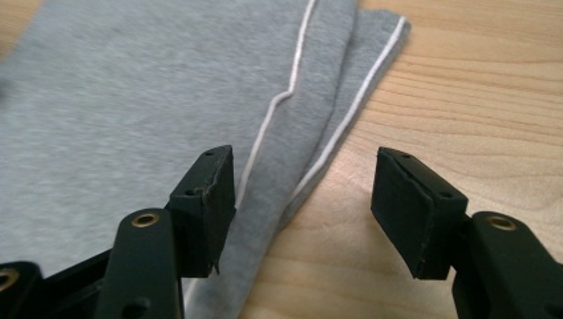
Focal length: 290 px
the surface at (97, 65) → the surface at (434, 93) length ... 7.4 in
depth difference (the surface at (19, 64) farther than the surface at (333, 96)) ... 2.3 in
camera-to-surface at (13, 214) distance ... 4.8 in
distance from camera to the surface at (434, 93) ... 5.2 in
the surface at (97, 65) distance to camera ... 6.8 in
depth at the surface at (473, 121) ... 4.8 in
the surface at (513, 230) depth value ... 2.5 in
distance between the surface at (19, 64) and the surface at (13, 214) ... 4.6 in
